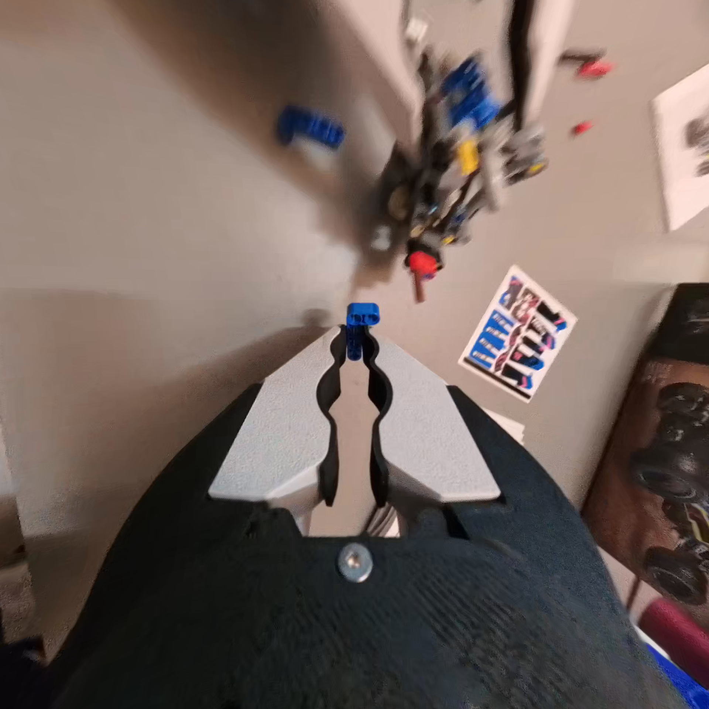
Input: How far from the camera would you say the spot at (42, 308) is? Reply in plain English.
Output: That's 13.5 cm.
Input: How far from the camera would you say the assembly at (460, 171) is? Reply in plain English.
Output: That's 10.3 cm.
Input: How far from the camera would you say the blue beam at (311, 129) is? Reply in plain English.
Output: That's 14.6 cm.
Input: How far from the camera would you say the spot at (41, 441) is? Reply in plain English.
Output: That's 14.6 cm.
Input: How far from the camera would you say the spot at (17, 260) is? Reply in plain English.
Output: That's 12.8 cm.
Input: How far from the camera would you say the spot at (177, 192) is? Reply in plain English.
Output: That's 14.1 cm.
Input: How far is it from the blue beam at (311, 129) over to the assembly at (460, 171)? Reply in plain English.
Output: It comes to 8.6 cm.
